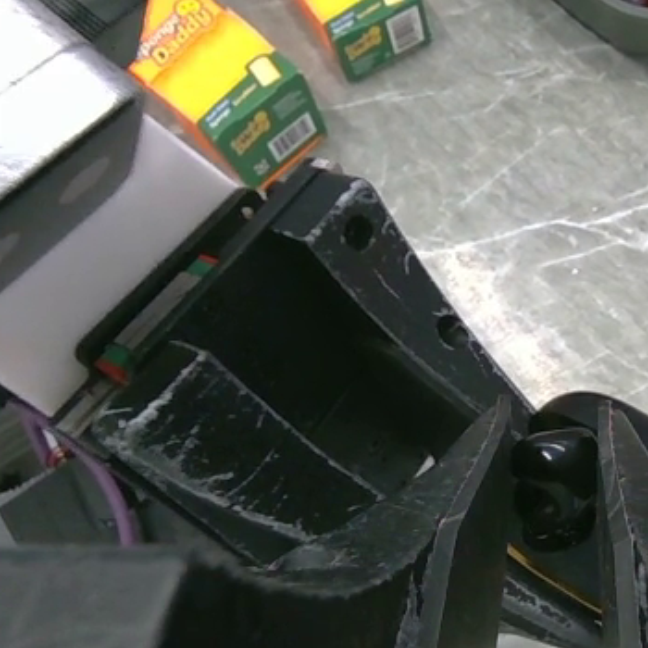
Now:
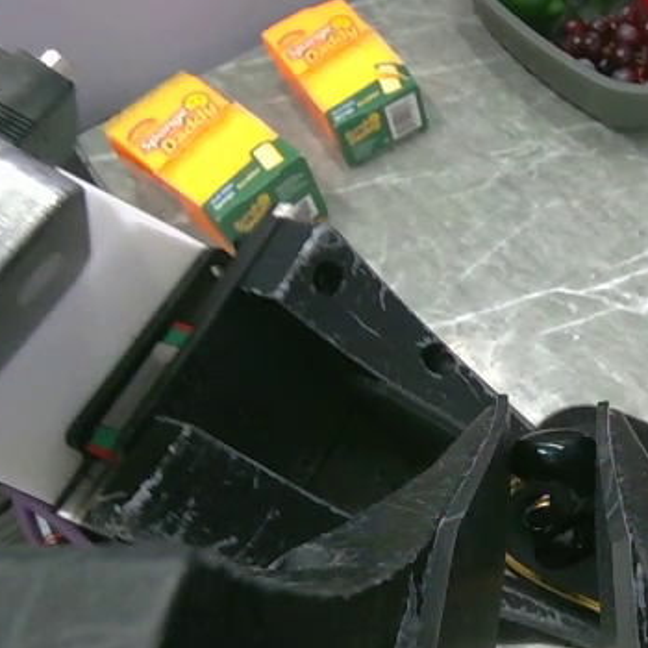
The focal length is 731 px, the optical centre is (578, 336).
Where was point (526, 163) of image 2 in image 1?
[532, 86]
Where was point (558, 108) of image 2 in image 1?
[567, 26]
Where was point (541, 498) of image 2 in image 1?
moved
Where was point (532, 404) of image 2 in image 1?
[528, 337]
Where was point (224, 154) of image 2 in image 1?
[219, 67]
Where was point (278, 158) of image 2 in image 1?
[275, 74]
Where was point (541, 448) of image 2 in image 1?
[544, 450]
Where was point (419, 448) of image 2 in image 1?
[419, 419]
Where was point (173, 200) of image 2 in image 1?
[166, 114]
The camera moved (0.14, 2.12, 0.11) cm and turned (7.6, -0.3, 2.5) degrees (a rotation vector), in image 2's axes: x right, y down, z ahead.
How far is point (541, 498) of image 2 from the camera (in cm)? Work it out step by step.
Match in image 1: it moved, so can't triangulate
Depth ≈ 16.3 cm
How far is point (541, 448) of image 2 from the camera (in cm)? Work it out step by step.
Match in image 1: (544, 450)
Lens distortion: small
With the camera's turn undone = (544, 450) rotated by (-7.6, 0.3, -2.5) degrees = (554, 553)
Disparity in y = 553 − 448 = 105 px
Pixels from centre = 553 − 336 = 217 px
Depth = (focal length × move down − pixels from centre × move ahead) ÷ disparity = (731 × 2.12 − 217 × 0.11) ÷ 105 = (1549.72 − 23.87) ÷ 105 = 1525.85 ÷ 105 = 14.5 cm
